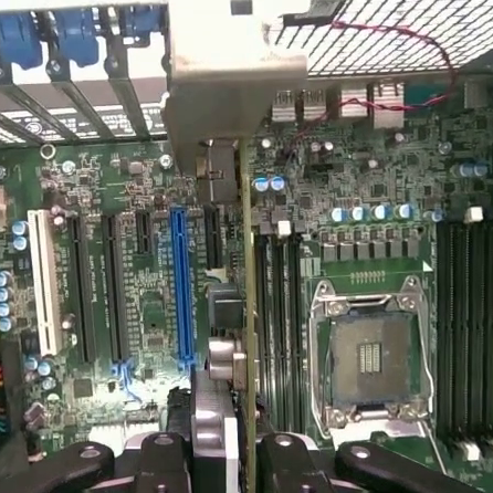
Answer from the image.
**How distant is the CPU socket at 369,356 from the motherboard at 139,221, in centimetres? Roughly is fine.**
Straight line: 17 cm.

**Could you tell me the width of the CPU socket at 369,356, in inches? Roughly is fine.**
Maybe 3 in.

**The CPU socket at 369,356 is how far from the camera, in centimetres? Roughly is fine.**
27 cm, roughly.

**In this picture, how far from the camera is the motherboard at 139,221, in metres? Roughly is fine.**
Close to 0.26 m.

